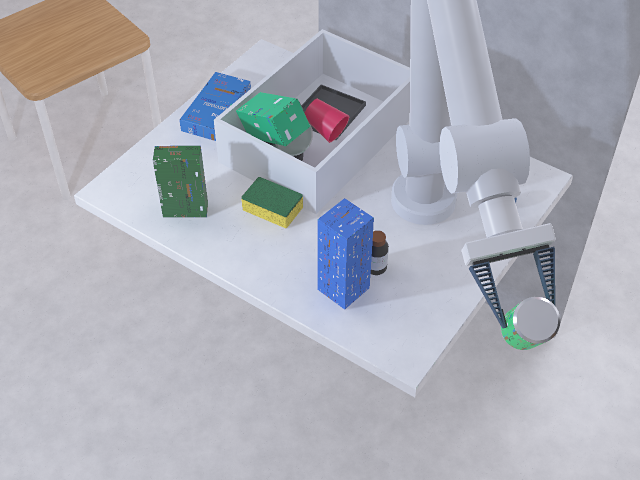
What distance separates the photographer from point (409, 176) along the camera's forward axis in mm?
1854

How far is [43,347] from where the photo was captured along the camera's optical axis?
2.814 meters

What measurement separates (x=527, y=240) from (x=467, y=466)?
1.314 m

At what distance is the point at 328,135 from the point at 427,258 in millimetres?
334

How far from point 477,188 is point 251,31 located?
8.437 feet

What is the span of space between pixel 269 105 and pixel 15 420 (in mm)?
1281

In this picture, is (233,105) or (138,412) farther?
(138,412)

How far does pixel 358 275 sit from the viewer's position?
175.9 cm

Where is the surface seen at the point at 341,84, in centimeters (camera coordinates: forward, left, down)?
(222.2, -5.0, -36.1)

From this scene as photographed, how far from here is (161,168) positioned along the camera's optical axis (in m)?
1.844

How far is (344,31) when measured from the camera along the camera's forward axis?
2.534 meters

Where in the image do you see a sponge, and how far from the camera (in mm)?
(272,202), 1923 mm

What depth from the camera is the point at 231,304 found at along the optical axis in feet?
9.575

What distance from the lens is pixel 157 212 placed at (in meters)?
1.960

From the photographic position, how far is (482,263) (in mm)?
1407

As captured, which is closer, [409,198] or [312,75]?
[409,198]

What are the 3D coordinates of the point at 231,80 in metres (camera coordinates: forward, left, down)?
(2.182, 0.202, -0.363)

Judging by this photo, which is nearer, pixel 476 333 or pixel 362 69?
pixel 362 69
